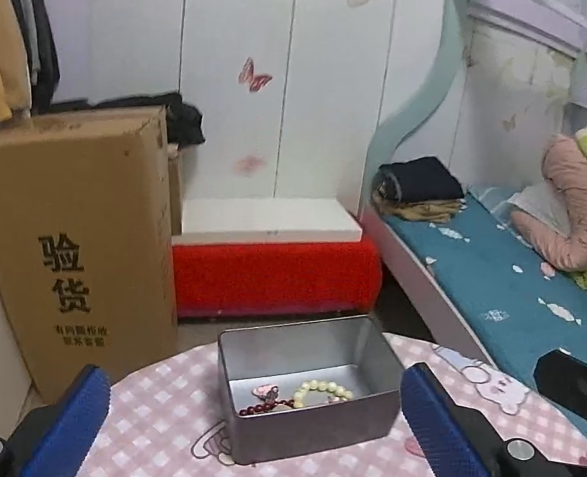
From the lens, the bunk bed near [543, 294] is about 110 centimeters away.
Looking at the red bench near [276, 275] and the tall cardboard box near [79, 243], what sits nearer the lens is the tall cardboard box.
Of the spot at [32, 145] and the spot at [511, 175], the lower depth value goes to the spot at [32, 145].
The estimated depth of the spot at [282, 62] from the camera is 141 centimeters.
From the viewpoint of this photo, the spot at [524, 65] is 155 centimeters away.
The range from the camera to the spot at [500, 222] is 157 centimeters.
